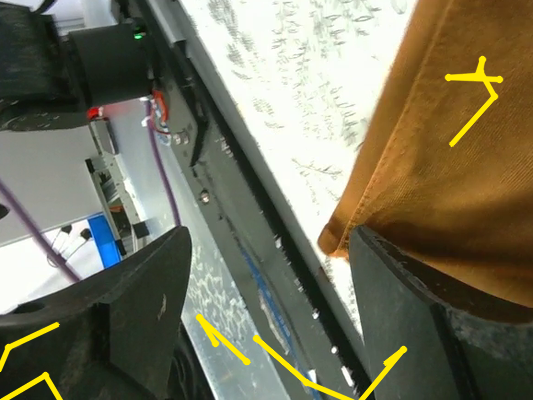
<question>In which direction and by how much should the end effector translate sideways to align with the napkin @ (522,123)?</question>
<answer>right by 60 mm</answer>
